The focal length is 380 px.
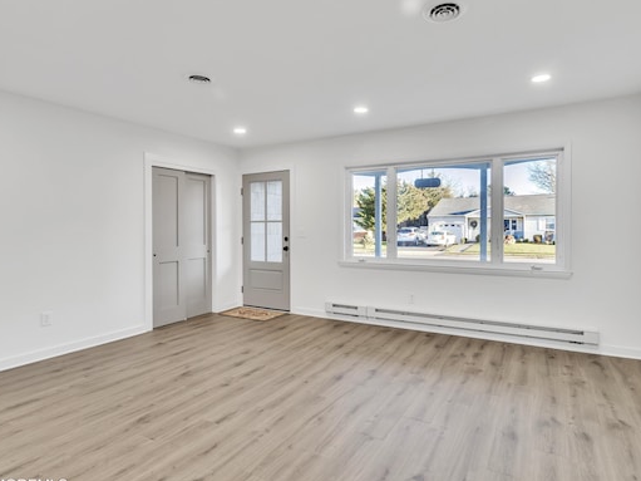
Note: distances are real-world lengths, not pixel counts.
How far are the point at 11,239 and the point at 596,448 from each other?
4811 mm

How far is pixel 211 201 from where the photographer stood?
5.68m

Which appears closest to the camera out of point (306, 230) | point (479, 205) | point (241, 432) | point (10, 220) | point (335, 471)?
point (335, 471)

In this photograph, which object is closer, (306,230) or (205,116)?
(205,116)

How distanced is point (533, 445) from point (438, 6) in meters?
2.58

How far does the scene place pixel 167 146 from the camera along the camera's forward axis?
16.4 ft

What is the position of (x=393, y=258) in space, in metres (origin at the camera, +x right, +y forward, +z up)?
(0.96, 4.91, -0.23)

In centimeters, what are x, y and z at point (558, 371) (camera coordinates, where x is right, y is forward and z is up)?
(211, 322, -115)

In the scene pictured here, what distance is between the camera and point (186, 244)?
17.6 ft

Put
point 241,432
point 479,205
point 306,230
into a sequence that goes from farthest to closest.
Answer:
point 306,230, point 479,205, point 241,432

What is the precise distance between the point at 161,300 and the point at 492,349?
4.04 metres

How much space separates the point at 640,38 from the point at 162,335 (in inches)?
203

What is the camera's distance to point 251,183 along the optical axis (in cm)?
598

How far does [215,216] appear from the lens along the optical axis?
5699mm

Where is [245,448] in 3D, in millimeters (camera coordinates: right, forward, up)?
(-429, 2215, -1199)

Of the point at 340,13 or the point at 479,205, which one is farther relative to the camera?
the point at 479,205

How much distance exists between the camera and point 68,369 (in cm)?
356

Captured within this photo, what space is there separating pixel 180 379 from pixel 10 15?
271cm

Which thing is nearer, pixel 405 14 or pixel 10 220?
pixel 405 14

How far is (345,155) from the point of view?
16.8 feet

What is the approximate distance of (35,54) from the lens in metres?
2.85

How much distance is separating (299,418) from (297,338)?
186cm

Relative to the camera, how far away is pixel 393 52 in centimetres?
269
